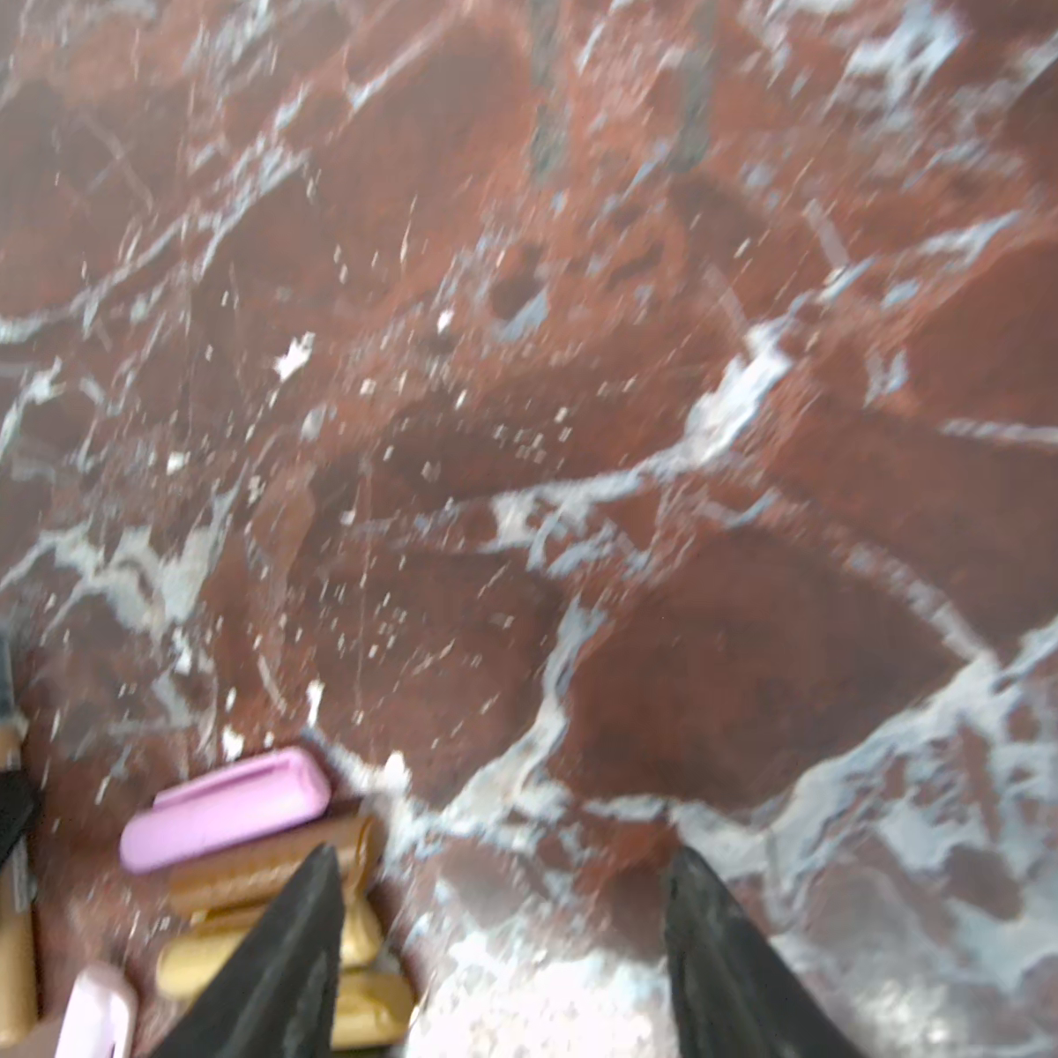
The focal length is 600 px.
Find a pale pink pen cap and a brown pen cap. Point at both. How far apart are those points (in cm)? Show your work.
Pale pink pen cap: at (90, 1023), depth ≈ 15.7 cm
Brown pen cap: at (237, 875), depth ≈ 15.0 cm
Offset across the image ≈ 5.9 cm
Depth offset = 15.7 − 15.0 = 0.7 cm
Distance = √(offset across the image² + depth offset²) = √(5.9² + 0.7²) = 5.9 cm
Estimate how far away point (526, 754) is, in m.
0.149
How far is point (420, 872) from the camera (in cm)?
15.0
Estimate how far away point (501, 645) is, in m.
0.156
